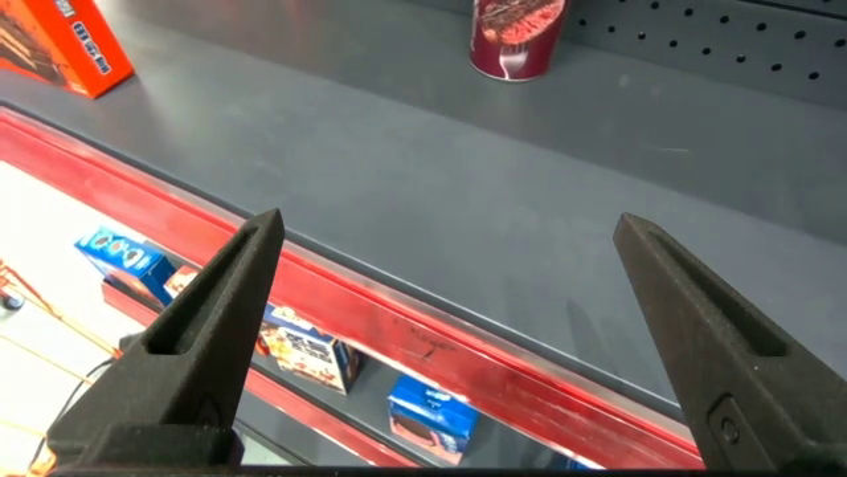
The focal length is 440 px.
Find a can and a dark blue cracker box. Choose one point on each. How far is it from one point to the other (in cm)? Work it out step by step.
Can: at (516, 32), depth ≈ 33.6 cm
Dark blue cracker box: at (433, 419), depth ≈ 44.4 cm
Offset in the image plane ≈ 35.0 cm
Depth offset = 44.4 - 33.6 = 10.8 cm
Straight-line distance = √(offset in the image plane² + depth offset²) = √(35.0² + 10.8²) = 36.6 cm
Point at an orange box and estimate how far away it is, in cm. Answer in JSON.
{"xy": [60, 48], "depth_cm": 29.1}
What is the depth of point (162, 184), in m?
0.266
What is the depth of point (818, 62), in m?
0.342
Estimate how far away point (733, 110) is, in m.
0.353
